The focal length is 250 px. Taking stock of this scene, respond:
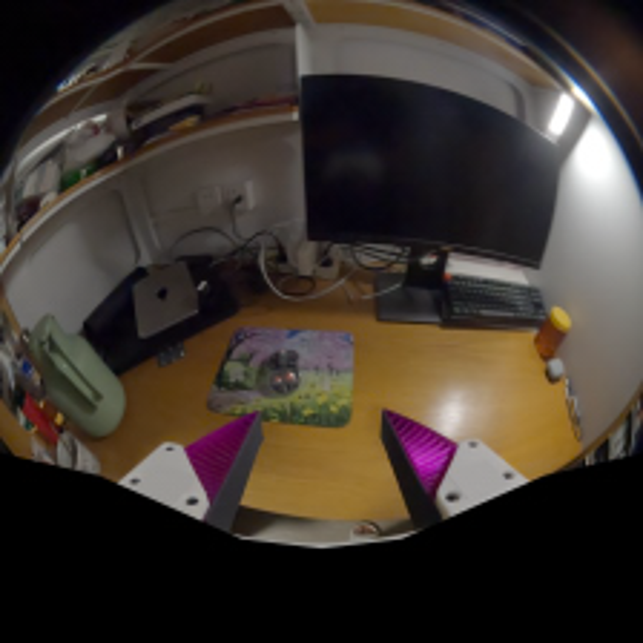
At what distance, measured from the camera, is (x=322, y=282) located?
0.68 m

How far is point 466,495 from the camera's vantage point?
6.0 cm

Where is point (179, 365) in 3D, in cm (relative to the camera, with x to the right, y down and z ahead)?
(-31.2, 10.0, 48.1)

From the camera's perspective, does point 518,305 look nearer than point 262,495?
No

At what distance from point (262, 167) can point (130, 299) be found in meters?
0.54

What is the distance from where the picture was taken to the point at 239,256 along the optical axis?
2.429 feet

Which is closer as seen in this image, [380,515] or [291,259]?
[380,515]

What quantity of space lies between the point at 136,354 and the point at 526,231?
3.030 feet

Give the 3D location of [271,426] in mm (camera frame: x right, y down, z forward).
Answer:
(-86, 179, 394)

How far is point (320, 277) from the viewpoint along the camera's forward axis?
0.69 meters

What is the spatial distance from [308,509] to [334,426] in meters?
0.15

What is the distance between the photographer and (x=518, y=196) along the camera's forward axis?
0.33 m

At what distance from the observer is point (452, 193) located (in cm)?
36.9

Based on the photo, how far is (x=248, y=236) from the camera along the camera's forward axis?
0.76 m

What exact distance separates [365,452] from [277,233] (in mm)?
638

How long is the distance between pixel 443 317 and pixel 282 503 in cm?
51.1

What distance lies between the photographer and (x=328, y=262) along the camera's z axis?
681 mm

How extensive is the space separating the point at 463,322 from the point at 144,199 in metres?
1.07

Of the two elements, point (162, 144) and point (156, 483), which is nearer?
point (156, 483)

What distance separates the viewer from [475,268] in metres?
0.63

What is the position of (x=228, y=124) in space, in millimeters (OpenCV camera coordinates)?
(-160, -334, 304)

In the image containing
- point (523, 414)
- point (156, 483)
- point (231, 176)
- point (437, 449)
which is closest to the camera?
point (156, 483)

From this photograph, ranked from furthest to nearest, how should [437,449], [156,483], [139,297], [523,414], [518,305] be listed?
[139,297] > [518,305] > [523,414] > [437,449] > [156,483]
